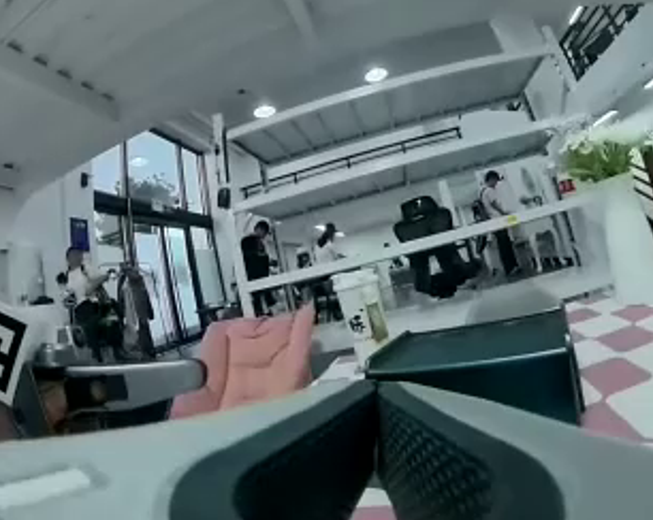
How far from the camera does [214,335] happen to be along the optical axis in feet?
5.459

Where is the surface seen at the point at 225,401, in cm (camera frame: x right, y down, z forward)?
(-47.6, 65.4, 145.1)

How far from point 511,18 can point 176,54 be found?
262.4 cm

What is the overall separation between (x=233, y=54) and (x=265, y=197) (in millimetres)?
1522

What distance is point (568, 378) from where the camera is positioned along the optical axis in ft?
0.822

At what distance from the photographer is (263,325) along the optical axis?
159.1cm

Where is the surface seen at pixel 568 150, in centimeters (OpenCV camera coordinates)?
(42.9, -19.3, 45.6)

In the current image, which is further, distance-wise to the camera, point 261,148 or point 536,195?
point 536,195

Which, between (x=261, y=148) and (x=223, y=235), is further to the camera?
(x=223, y=235)

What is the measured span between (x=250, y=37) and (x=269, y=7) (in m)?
0.334

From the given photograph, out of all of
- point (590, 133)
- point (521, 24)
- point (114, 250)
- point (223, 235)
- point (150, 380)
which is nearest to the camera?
point (150, 380)

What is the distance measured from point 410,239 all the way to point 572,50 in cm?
468.9

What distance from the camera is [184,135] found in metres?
6.255

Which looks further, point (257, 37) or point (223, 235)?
point (223, 235)

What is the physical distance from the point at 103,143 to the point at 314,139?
228.5 centimetres

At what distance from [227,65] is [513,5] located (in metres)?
2.325

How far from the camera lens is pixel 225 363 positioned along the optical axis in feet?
5.153

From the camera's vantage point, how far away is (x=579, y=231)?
1628 millimetres

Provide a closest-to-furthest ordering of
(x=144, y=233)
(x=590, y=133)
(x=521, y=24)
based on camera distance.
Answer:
(x=590, y=133) → (x=521, y=24) → (x=144, y=233)

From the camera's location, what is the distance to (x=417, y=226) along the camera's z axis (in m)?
2.520

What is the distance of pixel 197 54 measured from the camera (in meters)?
2.240

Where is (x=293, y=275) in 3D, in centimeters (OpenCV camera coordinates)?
(-16.6, 8.0, 162.4)

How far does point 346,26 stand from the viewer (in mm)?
2080
